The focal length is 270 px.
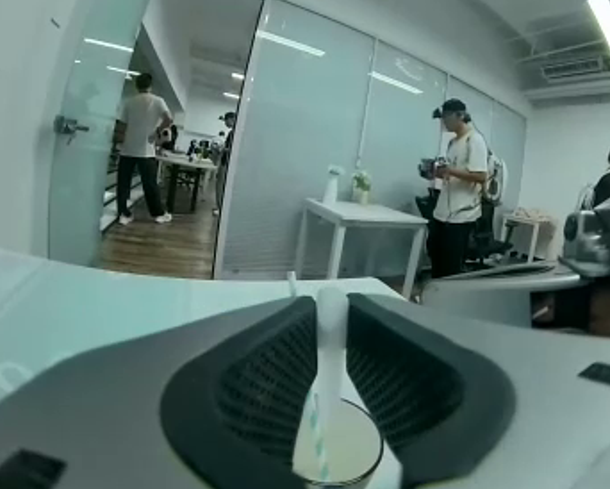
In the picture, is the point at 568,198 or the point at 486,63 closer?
the point at 486,63

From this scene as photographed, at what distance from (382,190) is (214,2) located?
239.7 centimetres

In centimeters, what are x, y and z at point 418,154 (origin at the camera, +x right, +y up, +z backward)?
(119.0, 90.0, -254.1)

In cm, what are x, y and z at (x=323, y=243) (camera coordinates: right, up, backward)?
(15.7, 0.4, -232.2)

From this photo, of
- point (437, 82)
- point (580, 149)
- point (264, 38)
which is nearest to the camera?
point (264, 38)

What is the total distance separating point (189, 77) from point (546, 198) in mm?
5870

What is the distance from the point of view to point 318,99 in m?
1.975

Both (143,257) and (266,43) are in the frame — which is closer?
(266,43)

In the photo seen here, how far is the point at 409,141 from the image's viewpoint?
2450 millimetres

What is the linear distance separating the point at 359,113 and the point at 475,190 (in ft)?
3.925

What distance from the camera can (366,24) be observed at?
187.5 centimetres

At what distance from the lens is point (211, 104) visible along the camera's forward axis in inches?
135.50

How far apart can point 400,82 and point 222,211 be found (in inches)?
80.90

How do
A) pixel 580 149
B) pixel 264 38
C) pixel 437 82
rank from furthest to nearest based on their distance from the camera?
pixel 580 149
pixel 437 82
pixel 264 38

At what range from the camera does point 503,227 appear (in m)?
3.473

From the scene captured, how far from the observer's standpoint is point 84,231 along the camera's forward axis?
143.1 cm

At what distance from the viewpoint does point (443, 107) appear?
182.0cm

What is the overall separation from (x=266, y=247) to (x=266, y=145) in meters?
0.822

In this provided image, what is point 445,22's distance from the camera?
215.2 cm

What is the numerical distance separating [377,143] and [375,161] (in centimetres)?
17.1

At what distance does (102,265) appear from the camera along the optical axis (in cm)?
191.6

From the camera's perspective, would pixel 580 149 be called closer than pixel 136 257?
No

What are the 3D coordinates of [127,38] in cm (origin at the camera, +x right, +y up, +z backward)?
(-119.9, 121.1, -123.1)
